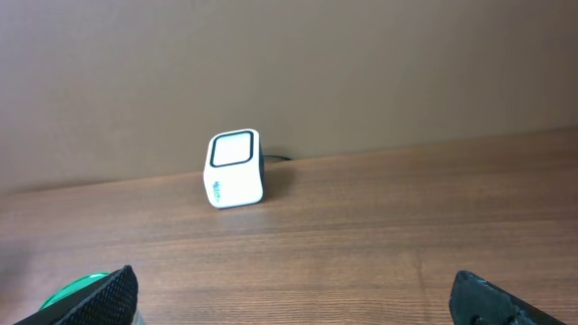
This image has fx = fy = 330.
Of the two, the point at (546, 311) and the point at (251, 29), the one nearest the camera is the point at (546, 311).
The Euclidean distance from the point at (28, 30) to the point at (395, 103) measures 68.0cm.
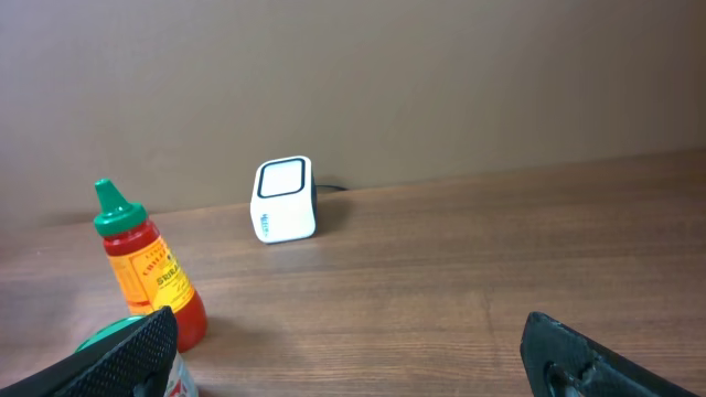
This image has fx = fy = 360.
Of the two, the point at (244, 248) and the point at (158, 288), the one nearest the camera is the point at (158, 288).
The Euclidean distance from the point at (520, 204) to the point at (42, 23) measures 79.3cm.
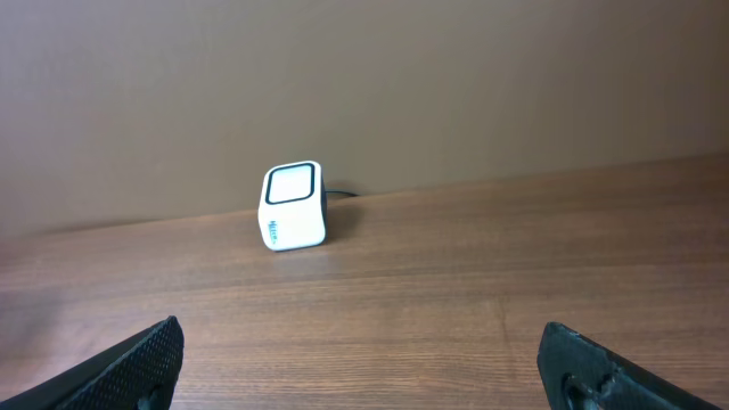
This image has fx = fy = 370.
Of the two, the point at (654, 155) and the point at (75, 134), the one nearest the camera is the point at (654, 155).
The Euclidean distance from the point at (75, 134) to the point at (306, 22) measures 47.1cm.
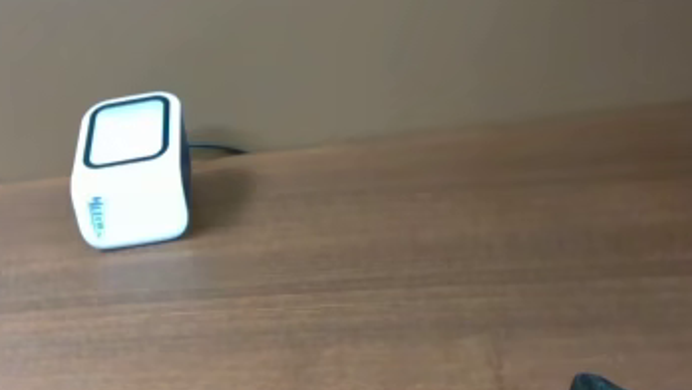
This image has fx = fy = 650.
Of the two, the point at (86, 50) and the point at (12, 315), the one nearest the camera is the point at (12, 315).
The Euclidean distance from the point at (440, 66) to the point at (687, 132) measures 20.7cm.
